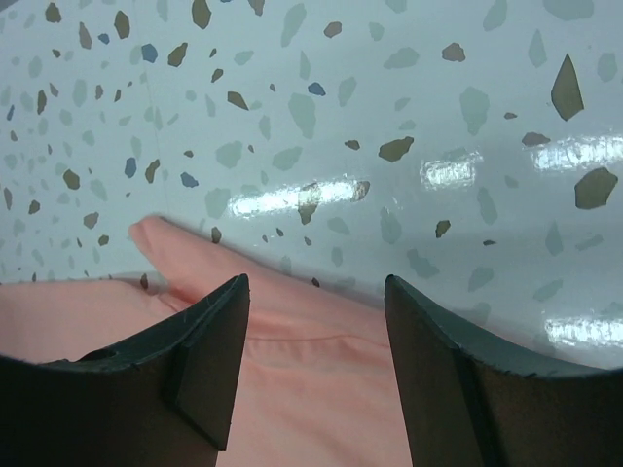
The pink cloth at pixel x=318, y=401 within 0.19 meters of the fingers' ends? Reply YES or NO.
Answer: YES.
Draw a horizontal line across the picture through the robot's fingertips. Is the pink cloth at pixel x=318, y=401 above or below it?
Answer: Below.
